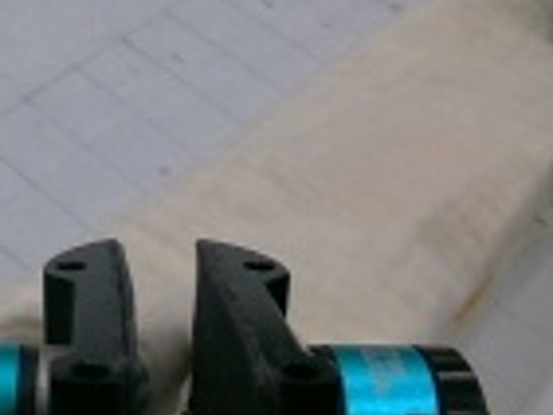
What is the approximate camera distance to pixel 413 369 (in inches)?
3.46

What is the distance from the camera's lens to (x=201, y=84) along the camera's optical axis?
0.253 metres

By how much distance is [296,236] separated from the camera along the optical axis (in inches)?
7.81

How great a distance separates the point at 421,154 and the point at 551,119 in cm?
4.5

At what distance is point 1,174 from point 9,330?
0.060 meters

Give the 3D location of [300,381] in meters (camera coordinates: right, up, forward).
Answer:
(0.002, -0.016, 0.080)

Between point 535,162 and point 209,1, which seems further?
point 209,1

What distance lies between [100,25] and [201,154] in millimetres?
58

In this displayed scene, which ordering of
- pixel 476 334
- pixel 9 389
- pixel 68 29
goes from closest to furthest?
pixel 9 389, pixel 476 334, pixel 68 29

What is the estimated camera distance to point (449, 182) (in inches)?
8.79

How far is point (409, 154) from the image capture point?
230 mm

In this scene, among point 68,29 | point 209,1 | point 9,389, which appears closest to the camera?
point 9,389

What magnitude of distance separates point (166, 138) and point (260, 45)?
5.5cm

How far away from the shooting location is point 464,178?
8.92 inches

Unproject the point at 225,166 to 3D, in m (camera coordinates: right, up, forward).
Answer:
(-0.013, 0.010, 0.215)

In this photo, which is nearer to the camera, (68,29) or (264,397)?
(264,397)

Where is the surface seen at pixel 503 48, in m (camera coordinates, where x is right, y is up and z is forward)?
(0.064, 0.046, 0.276)

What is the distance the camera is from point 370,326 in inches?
7.07

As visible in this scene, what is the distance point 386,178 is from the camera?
8.69 inches

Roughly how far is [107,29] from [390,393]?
19.6 cm

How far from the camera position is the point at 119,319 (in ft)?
0.290

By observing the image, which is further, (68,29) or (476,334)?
(68,29)

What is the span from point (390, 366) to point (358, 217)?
0.120m
